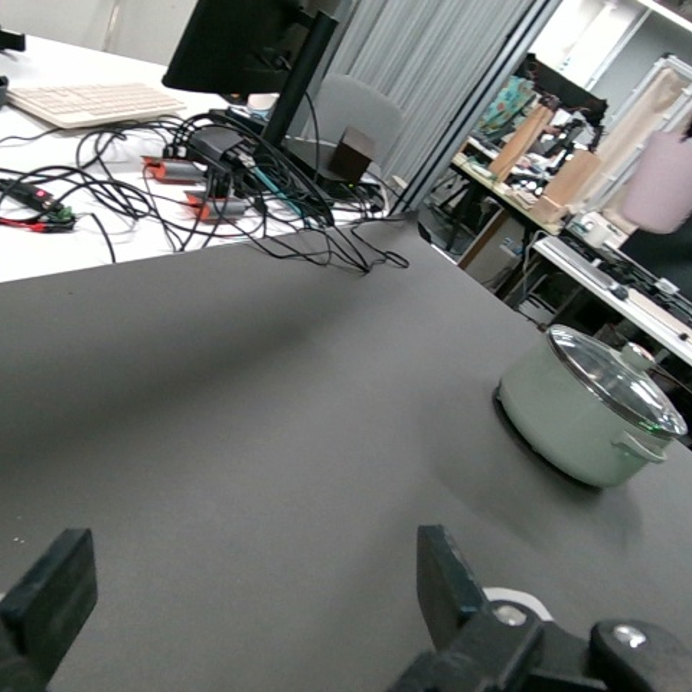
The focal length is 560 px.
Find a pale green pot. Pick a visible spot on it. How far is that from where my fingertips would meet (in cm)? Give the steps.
Where the fingertips would meet: pixel (257, 563), depth ~ 16.4 cm
Pale green pot: pixel (562, 434), depth ~ 79.3 cm
Forward = object depth - fingertip depth = 79.3 - 16.4 = 62.9 cm
Right of the fingertips ~ 39.6 cm
Down from the fingertips ~ 5.6 cm
Total distance = sqrt(forward**2 + right**2 + down**2) = sqrt(62.9**2 + 39.6**2 + 5.6**2) = 74.5 cm
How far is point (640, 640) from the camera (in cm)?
9.4
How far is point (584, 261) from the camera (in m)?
2.360
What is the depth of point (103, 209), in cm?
76.6
